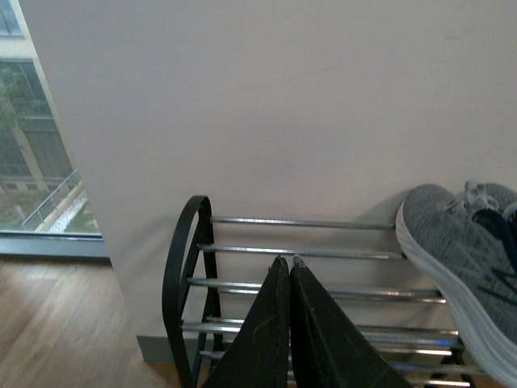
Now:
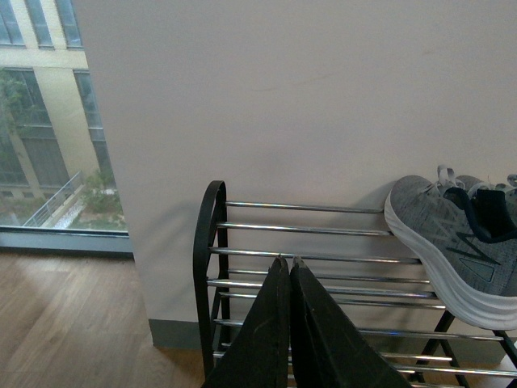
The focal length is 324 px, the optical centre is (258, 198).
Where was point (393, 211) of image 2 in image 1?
[406, 229]
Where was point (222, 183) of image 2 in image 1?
[204, 198]
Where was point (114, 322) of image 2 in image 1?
[102, 334]
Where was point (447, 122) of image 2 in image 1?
[472, 123]
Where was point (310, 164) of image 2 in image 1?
[309, 173]
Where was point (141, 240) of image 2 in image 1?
[122, 255]
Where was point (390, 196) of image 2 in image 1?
[403, 210]
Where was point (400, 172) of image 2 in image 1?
[414, 181]
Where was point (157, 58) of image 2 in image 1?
[123, 52]
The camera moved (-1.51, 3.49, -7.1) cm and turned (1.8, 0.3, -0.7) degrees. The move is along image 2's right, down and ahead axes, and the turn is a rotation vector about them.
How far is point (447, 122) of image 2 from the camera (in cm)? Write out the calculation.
Match in image 1: (472, 123)
Lens distortion: small
Corrected for the turn = (472, 123) rotated by (-1.8, -0.3, 0.7) degrees = (469, 136)
Disparity in x = 469 − 447 = 22 px
Pixels from centre = 469 − 258 = 211 px
Depth = (focal length × move right − pixels from centre × move ahead) / disparity = (324 × (-1.51) − 211 × (-7.1)) / 22 = (-489.24 − (-1498.1)) / 22 = 1008.86 / 22 = 45.9 cm
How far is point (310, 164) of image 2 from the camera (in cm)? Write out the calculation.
Match in image 1: (309, 173)
Lens distortion: small
Corrected for the turn = (309, 173) rotated by (-1.8, -0.3, 0.7) degrees = (307, 184)
Disparity in y = 184 − 164 = 20 px
Pixels from centre = 184 − 198 = -14 px
Depth = (focal length × move down − pixels from centre × move ahead) / disparity = (324 × 3.49 − (-14) × (-7.1)) / 20 = (1130.76 − 99.4) / 20 = 1031.36 / 20 = 51.6 cm
